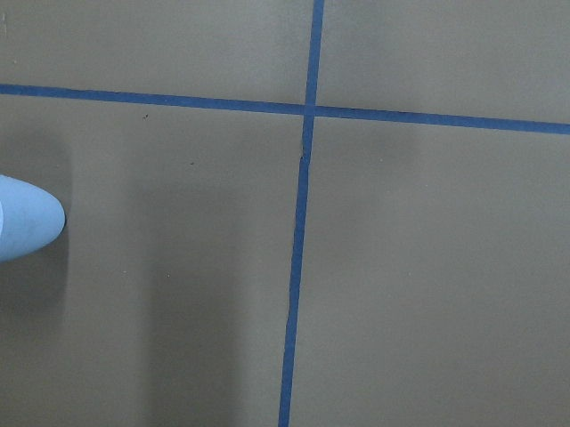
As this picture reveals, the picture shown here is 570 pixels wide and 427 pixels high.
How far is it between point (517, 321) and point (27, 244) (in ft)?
1.463

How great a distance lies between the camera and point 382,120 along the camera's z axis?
0.399m

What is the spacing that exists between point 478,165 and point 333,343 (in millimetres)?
222

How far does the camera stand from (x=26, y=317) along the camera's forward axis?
405 mm

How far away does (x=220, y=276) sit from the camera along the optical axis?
40.1 cm

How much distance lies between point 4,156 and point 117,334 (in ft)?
0.688

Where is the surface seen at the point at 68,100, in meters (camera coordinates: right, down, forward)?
(-0.215, -0.110, 0.407)

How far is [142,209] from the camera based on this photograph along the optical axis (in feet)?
1.325

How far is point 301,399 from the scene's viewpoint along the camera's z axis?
1.305 feet

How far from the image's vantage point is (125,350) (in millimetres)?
403

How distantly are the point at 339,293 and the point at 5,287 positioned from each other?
12.96 inches

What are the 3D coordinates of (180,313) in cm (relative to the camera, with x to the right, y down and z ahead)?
(-10.3, 9.9, 40.2)

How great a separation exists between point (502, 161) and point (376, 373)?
238 millimetres

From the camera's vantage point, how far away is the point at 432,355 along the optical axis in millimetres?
395

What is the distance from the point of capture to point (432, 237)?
397 millimetres

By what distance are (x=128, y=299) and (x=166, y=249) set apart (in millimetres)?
62

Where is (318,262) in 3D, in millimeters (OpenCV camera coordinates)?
(31, 49, 399)

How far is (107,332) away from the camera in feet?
1.323
